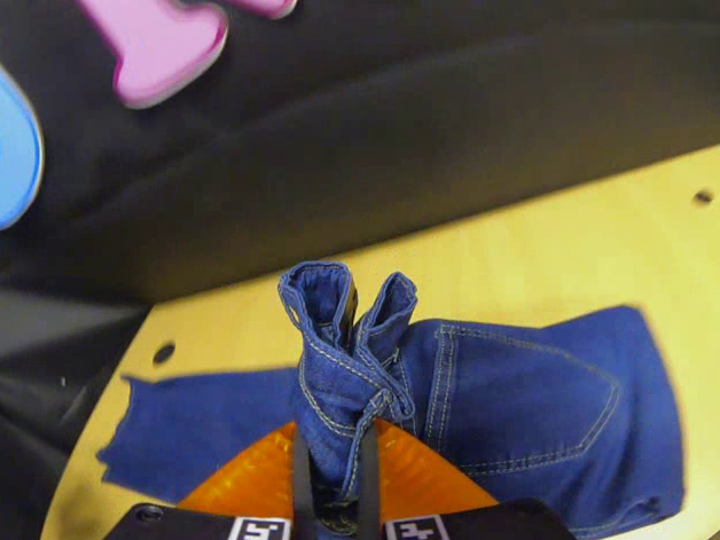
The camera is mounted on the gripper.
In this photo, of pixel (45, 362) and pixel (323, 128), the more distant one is pixel (45, 362).
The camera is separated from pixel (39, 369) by 0.484m.
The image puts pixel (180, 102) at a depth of 0.281m.
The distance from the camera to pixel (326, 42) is 0.254m.
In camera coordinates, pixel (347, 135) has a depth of 0.337m.
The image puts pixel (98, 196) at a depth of 0.357m.
